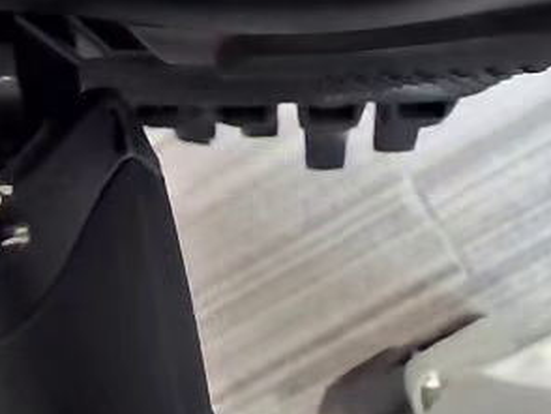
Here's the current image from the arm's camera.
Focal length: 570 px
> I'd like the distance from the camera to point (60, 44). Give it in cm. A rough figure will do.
6 cm.
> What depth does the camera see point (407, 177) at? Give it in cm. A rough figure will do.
59 cm.
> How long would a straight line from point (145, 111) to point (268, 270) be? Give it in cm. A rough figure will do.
52 cm.
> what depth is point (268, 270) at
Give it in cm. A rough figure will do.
61 cm.
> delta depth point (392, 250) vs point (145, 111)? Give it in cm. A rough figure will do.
49 cm.
